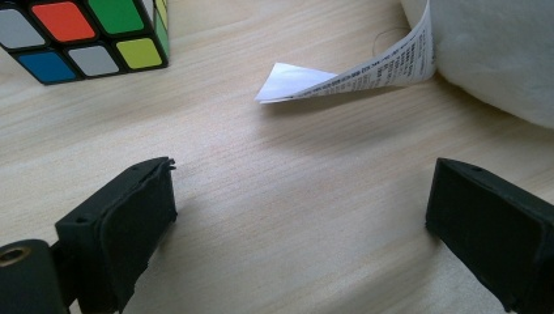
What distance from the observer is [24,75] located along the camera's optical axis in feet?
0.422

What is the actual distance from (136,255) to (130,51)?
0.089m

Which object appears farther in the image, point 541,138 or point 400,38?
point 400,38

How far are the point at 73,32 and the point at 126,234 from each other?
3.45 inches

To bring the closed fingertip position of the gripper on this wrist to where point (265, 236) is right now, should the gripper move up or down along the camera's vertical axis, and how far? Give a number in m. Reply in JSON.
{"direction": "down", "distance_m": 0.019}

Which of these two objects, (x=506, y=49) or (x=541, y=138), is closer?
(x=506, y=49)

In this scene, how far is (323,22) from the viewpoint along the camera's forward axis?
0.145m

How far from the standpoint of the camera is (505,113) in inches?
4.72

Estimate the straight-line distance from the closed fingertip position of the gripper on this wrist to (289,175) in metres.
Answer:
0.008

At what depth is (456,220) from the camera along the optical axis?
0.078 m

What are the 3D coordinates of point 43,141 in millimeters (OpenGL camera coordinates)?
(-94, 6, -113)

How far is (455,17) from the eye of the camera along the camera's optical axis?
9.7 centimetres

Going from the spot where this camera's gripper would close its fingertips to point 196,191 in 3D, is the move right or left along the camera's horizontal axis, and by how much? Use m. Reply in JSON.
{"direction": "left", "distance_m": 0.039}

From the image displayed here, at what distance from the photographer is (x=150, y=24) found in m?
0.111

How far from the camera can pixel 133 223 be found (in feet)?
0.220

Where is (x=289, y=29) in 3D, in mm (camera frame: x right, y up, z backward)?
(6, 64, -143)

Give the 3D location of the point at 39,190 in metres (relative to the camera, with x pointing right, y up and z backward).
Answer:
(-0.087, -0.012, -0.104)

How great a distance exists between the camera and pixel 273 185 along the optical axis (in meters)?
0.105

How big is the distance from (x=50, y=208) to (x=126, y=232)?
0.195 ft

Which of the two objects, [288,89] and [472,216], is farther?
[288,89]

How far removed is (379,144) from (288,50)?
6.3cm

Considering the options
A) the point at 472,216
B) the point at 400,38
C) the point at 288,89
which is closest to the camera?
the point at 472,216

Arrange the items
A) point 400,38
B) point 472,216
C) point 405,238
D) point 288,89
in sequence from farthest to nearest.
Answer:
point 400,38
point 288,89
point 405,238
point 472,216

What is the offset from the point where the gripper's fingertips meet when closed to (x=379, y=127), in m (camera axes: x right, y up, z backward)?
(0.033, 0.020, -0.003)

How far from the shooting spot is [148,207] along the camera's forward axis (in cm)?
7.3

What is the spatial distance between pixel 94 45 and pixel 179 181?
0.065 m

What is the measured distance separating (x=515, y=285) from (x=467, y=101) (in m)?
0.086
